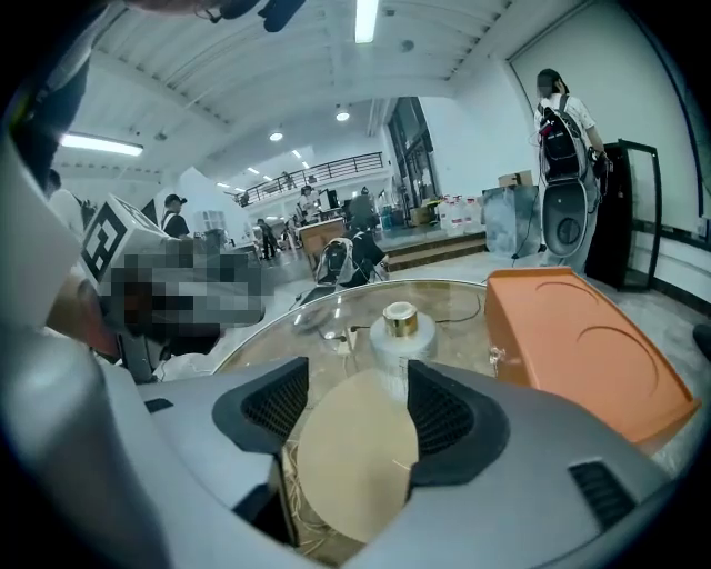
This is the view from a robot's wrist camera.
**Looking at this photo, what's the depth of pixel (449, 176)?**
2.9m.

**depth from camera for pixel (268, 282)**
2.7m.

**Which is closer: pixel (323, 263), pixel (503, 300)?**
Pixel (503, 300).

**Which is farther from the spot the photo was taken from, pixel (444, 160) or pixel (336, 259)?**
Pixel (444, 160).

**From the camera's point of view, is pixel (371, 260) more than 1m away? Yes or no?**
Yes.

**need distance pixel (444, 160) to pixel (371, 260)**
3.2m.

